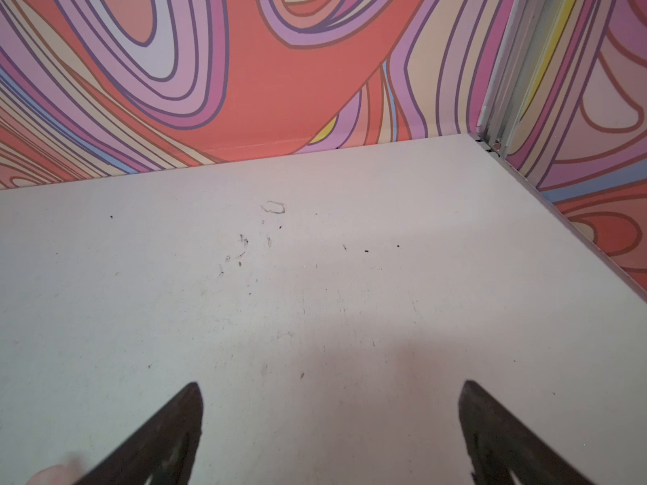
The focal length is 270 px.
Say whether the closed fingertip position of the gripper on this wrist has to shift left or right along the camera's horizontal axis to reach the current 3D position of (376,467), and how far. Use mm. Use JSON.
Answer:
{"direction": "right", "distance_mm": 25}

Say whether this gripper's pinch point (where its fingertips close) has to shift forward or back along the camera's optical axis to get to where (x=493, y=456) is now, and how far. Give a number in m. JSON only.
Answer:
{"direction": "back", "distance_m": 0.017}

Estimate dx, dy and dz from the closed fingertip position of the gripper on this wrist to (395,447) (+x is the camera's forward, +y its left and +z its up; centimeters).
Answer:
(5.2, -3.7, -5.4)

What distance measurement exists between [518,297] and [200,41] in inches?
16.38

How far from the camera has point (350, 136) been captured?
410 millimetres

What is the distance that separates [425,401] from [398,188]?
0.696ft

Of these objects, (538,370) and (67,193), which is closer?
(538,370)

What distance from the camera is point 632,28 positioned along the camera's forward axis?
0.23 metres

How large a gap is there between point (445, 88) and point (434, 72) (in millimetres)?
28

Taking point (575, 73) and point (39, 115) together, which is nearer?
point (575, 73)

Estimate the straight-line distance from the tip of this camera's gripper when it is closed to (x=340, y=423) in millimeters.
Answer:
80

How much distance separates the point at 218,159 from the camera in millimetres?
421

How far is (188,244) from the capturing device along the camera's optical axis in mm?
283

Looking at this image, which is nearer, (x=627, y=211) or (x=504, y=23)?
(x=627, y=211)

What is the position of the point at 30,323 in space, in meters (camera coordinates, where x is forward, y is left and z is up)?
(0.232, 0.246, -0.063)

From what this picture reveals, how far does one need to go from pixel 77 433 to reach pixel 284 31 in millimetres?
394

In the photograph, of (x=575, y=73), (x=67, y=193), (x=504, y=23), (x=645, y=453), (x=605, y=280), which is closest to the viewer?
(x=645, y=453)

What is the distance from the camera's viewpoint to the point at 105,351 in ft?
0.68

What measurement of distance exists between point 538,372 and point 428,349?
65mm

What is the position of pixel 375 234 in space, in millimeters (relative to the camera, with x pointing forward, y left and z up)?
(265, -51, 8)

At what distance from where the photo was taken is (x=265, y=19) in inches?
12.56

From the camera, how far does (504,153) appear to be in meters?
0.39

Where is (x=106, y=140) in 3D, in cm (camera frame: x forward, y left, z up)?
(39.8, 31.2, 13.7)

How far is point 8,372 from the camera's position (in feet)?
0.67

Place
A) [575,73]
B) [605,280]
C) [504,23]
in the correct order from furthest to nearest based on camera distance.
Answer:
[504,23], [575,73], [605,280]

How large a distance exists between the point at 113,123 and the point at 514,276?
1.676 ft

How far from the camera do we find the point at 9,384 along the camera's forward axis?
19.7 centimetres
